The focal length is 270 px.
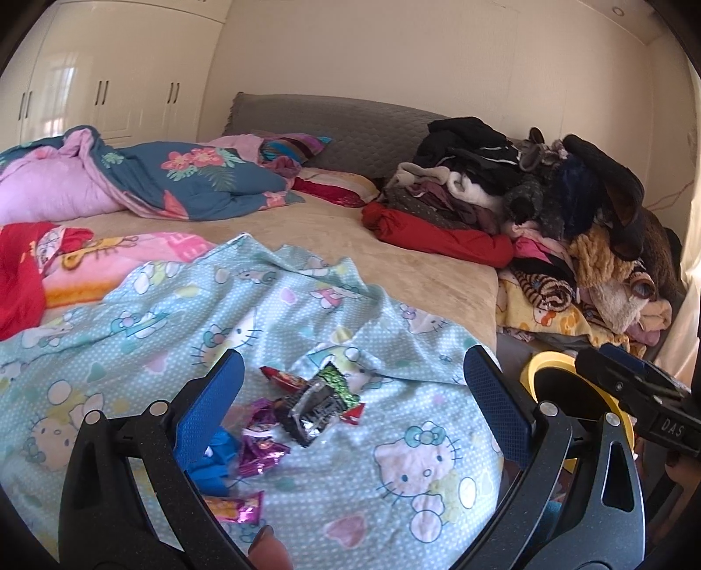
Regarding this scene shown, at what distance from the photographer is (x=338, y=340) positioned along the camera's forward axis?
35.9cm

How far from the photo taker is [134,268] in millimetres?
319

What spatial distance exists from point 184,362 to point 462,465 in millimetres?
318

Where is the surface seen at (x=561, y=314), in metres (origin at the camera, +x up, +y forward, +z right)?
(-0.124, 0.739, 0.752)

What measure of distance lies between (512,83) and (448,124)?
0.809 meters

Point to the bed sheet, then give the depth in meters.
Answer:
[394,439], 0.237 meters

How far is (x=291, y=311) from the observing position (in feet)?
1.278

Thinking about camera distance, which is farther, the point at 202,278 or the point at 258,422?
the point at 202,278

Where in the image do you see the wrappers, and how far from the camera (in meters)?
(316,401), 0.224 meters

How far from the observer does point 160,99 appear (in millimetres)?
1665

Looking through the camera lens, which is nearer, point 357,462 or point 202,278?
point 357,462

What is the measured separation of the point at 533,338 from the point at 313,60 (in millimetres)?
2277

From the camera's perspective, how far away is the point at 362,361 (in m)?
0.323

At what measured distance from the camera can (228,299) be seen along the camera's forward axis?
1.128 ft

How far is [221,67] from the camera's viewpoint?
1886 mm

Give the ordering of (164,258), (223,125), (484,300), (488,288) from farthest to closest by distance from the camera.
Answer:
(223,125), (488,288), (484,300), (164,258)

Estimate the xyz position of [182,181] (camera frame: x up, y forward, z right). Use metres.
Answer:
(0.294, 0.661, -0.506)

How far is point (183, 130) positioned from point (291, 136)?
1.650 metres

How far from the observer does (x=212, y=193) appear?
71.9 cm

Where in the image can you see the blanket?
(307, 316)
